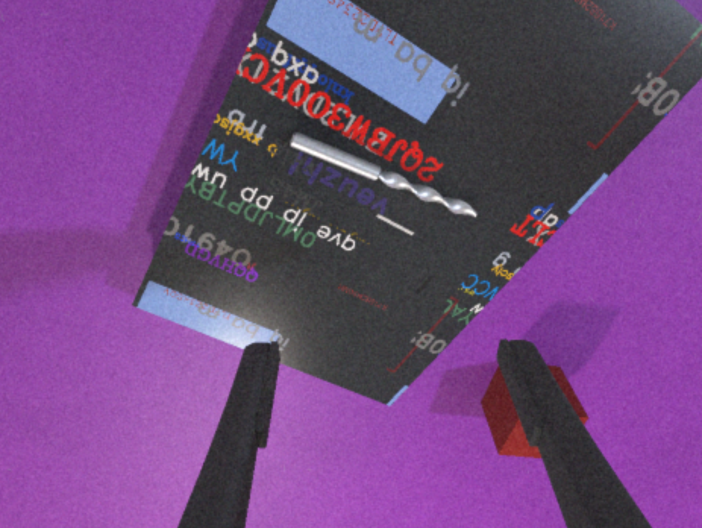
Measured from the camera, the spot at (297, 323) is 196 millimetres away.
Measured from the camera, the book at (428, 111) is 150 millimetres away.
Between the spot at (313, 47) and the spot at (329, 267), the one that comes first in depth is the spot at (313, 47).
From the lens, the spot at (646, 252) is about 208 millimetres away.
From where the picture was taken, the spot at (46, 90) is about 159 millimetres away.
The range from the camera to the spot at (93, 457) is 269 millimetres.
